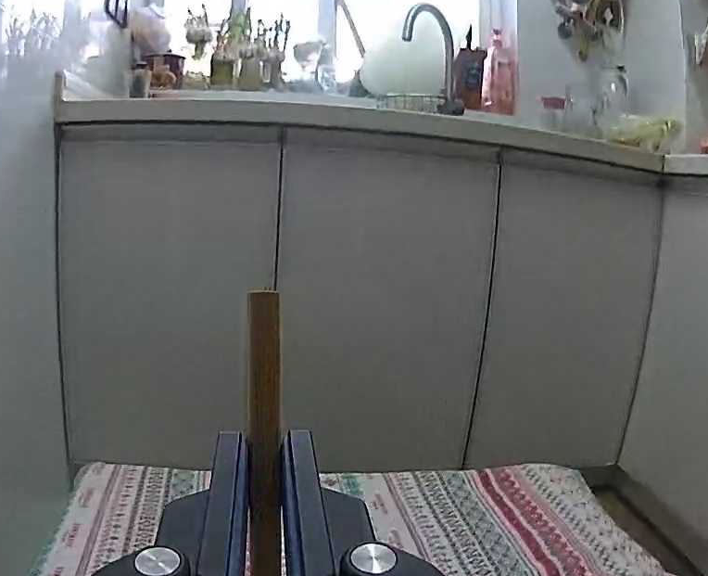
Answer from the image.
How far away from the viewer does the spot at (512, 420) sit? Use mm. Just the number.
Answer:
1123
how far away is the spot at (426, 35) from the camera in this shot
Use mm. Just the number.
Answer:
1295
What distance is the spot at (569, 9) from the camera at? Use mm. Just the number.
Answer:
1485
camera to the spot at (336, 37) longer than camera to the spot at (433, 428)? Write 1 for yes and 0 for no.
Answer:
1
